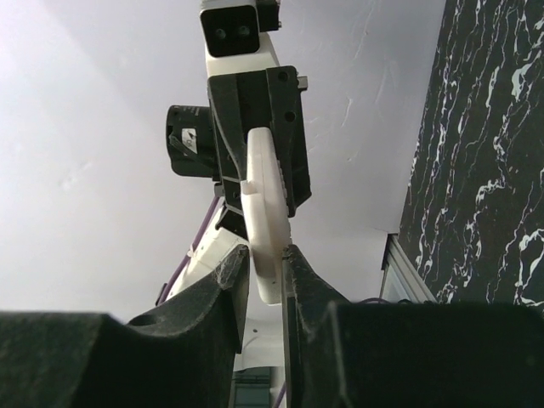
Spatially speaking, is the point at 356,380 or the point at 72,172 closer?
the point at 356,380

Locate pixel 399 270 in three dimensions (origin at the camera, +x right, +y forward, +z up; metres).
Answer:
(0.273, 0.780, -0.143)

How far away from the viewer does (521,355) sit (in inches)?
1.19

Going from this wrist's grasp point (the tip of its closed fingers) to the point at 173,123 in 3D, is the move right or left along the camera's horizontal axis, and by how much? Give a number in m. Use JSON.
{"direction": "left", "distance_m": 0.091}

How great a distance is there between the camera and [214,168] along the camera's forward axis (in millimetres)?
380

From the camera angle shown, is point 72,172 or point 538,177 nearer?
point 538,177

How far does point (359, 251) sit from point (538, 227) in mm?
473

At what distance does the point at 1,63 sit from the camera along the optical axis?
691 millimetres

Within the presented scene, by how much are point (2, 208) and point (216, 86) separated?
2.519 ft

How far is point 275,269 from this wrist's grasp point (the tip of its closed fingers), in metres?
0.01

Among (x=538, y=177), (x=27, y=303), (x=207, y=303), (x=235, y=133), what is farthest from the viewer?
(x=27, y=303)

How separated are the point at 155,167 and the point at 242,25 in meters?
0.54

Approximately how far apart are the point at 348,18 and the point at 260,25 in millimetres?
452

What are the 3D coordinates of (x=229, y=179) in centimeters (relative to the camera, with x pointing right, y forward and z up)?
(-3.1, 27.9, 1.8)

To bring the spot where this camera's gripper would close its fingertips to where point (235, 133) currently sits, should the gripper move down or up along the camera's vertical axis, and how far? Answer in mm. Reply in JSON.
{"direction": "up", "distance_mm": 69}

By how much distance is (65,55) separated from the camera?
685 mm

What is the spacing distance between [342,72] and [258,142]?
53.5 centimetres

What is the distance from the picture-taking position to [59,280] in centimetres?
87.7

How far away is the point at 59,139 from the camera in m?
0.75

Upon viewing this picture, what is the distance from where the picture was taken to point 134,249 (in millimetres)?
843

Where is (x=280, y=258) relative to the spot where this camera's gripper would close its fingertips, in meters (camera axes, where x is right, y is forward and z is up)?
(0.007, 0.003, -0.003)

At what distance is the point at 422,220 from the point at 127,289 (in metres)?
0.68

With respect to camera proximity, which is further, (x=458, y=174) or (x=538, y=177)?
(x=458, y=174)

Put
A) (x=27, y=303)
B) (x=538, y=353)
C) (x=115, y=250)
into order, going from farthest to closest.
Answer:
(x=27, y=303)
(x=115, y=250)
(x=538, y=353)

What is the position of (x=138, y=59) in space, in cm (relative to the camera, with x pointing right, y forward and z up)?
(-24.7, 68.7, 26.6)

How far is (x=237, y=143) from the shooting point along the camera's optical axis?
0.836 feet

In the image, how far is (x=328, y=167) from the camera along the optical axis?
76.5 centimetres
